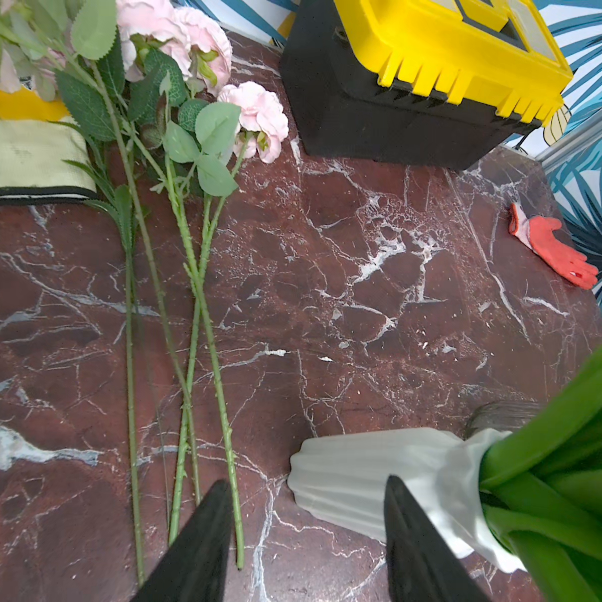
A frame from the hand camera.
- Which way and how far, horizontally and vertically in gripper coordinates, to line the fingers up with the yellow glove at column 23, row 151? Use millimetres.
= 219 left and 67 up
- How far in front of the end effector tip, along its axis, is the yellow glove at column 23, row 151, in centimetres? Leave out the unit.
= 21.9
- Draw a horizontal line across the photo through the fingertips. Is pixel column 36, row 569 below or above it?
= below
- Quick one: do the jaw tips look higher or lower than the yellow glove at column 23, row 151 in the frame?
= lower
